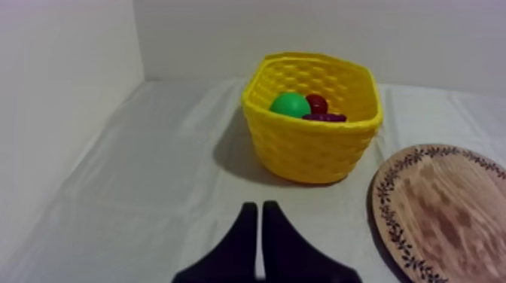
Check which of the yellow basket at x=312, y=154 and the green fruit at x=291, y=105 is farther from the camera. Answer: Probably the green fruit.
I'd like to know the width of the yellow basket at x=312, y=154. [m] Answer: I'd estimate 0.169 m.
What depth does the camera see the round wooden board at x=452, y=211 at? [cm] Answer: Estimated at 31.6 cm.
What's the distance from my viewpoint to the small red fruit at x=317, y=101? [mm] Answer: Roughly 499 mm from the viewpoint.
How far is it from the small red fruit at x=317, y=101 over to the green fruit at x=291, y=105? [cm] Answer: That's roughly 7.4 cm.
